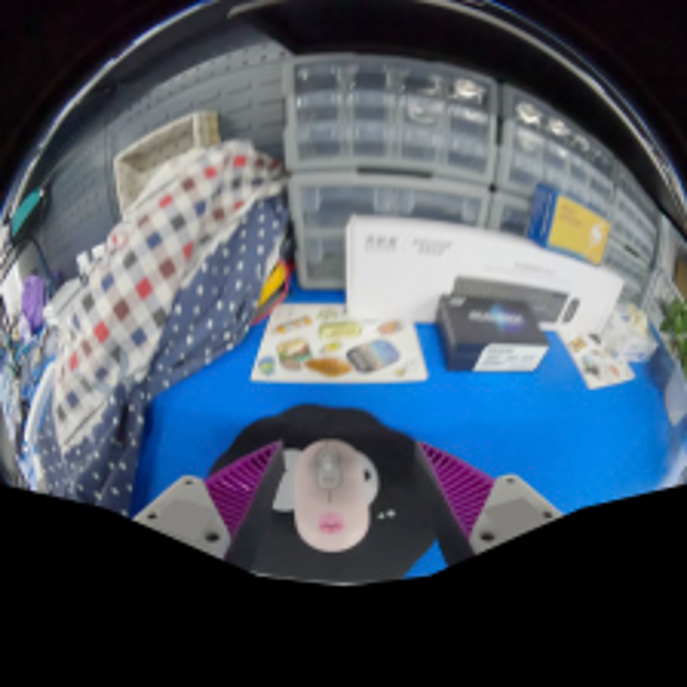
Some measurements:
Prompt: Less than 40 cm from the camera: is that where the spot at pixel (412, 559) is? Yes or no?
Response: yes

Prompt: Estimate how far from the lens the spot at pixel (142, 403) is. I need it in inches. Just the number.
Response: 10.1

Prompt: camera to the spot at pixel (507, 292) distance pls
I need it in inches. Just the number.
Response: 13.0

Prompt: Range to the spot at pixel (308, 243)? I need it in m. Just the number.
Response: 0.380

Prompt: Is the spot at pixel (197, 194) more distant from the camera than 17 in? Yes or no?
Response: no

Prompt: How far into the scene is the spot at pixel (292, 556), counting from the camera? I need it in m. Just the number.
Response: 0.168

